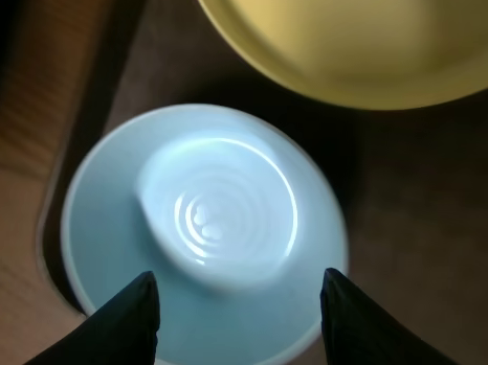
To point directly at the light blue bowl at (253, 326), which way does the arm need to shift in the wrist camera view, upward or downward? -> Down
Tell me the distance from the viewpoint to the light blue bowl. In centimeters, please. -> ~15.4 centimeters
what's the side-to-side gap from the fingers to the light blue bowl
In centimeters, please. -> Right: 0.9 centimeters
